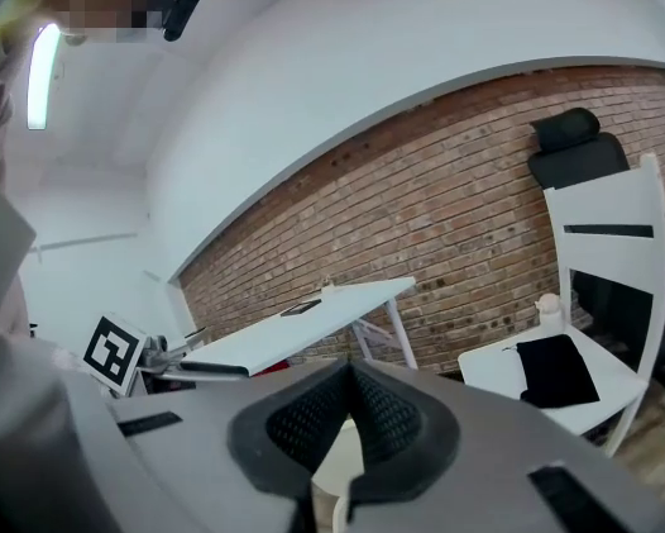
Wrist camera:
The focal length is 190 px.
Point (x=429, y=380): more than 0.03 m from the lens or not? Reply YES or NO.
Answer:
YES
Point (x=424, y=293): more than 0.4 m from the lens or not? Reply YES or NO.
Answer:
YES
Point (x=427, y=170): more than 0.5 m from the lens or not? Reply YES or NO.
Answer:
YES
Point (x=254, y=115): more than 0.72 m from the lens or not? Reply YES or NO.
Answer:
YES
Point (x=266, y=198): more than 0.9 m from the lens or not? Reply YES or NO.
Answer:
YES
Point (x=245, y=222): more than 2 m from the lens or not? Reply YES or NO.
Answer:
NO
